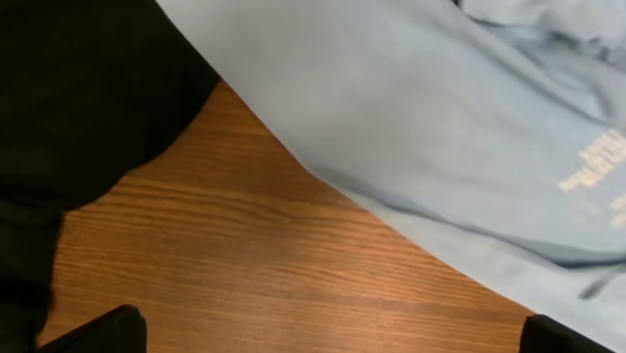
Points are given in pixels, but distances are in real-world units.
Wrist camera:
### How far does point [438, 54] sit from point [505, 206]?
About 4.6 inches.

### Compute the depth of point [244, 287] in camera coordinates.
It's about 11.6 inches away.

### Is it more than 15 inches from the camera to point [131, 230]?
No

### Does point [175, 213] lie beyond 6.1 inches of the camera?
Yes

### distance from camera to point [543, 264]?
It's roughly 11.1 inches from the lens.

